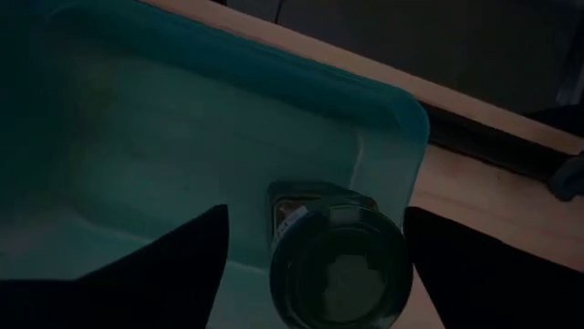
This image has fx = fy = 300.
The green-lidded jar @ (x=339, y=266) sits 1 in from the gripper's fingertips.
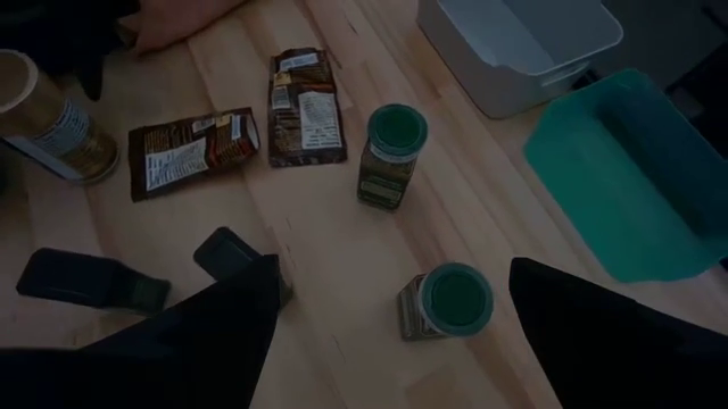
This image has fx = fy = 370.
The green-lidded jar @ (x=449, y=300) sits 5 in from the gripper's fingertips.
